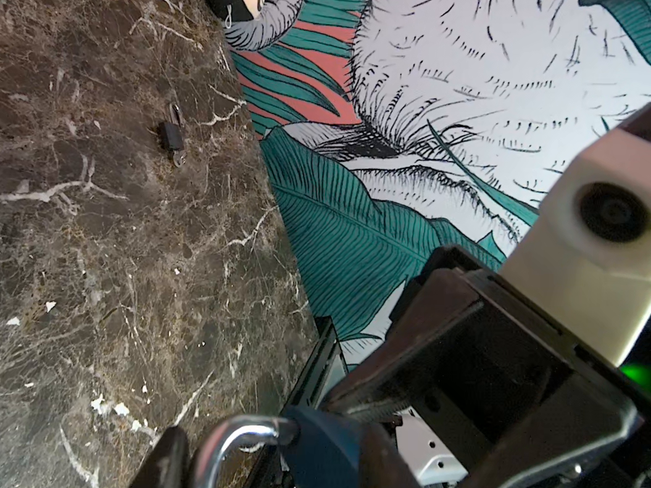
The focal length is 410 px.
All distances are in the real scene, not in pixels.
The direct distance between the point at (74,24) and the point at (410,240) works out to 59 cm.
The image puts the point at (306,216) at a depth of 80 cm.
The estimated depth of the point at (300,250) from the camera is 82 cm.
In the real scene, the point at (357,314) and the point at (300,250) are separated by 16 cm, point to point.
